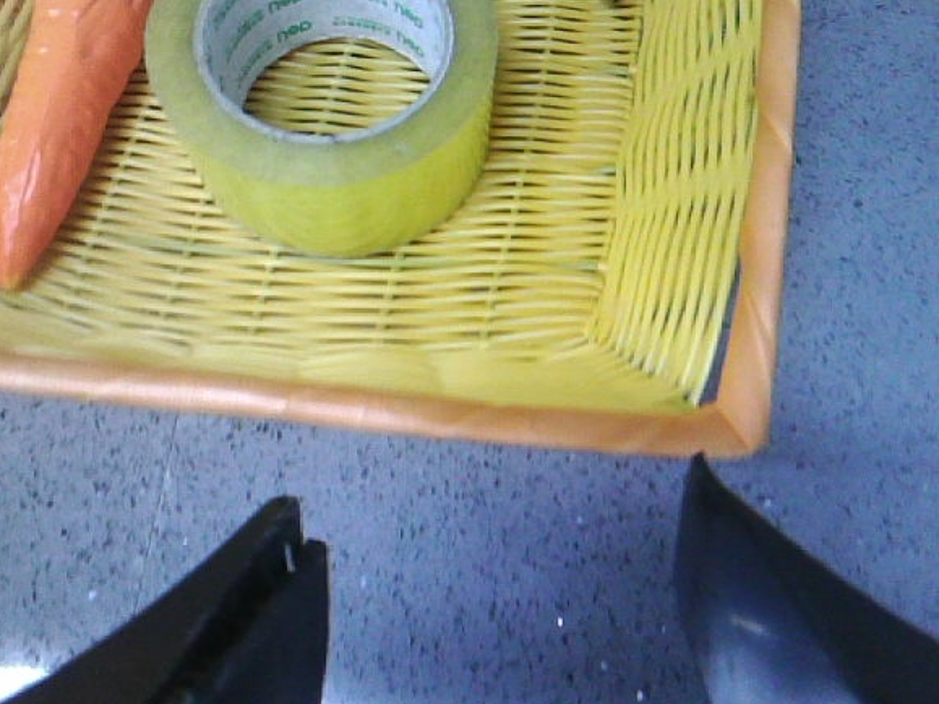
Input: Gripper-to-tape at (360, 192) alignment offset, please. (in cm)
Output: left: 4 centimeters, then up: 2 centimeters
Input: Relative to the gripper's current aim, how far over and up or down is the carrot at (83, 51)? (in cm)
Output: left: 14 centimeters, then up: 6 centimeters
